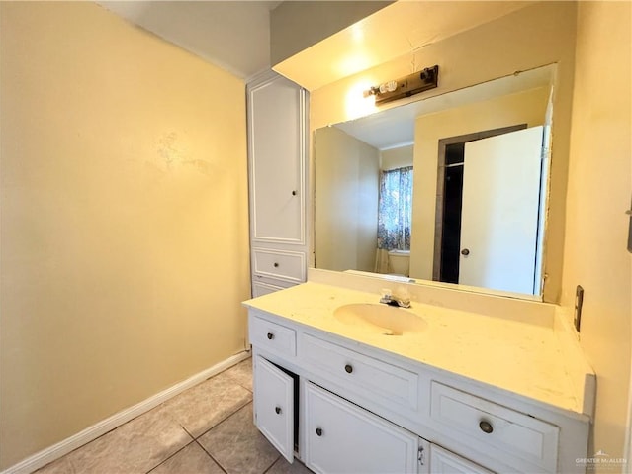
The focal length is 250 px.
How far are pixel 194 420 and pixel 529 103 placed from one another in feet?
7.79

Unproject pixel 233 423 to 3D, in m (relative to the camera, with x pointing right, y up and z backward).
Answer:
(-0.49, -1.12, -1.49)

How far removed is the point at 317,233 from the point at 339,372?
92 centimetres

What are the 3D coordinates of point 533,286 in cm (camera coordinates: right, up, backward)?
(90, -20, -102)

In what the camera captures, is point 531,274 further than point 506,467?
Yes

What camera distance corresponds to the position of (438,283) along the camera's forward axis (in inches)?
48.8

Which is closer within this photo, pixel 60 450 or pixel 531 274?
pixel 531 274

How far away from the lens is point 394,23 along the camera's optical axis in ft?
3.47

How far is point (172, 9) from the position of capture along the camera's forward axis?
134cm

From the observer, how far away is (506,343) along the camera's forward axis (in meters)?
0.85

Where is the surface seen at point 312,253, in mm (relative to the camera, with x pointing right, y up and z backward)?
(-26, -116, -1707)

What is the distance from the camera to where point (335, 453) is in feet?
3.32

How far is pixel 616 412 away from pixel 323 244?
1354mm

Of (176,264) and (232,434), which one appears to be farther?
(176,264)

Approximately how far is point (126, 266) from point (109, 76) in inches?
42.0

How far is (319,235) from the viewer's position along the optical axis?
1685mm

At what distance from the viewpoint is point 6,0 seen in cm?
108

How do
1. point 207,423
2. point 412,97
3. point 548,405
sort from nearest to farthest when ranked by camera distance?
point 548,405
point 412,97
point 207,423

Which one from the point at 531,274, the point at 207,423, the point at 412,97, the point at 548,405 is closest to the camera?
the point at 548,405

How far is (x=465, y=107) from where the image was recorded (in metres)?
1.14

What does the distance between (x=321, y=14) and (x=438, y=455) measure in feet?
5.86

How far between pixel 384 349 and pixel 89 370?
1.61m

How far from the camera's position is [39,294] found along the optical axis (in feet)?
3.93
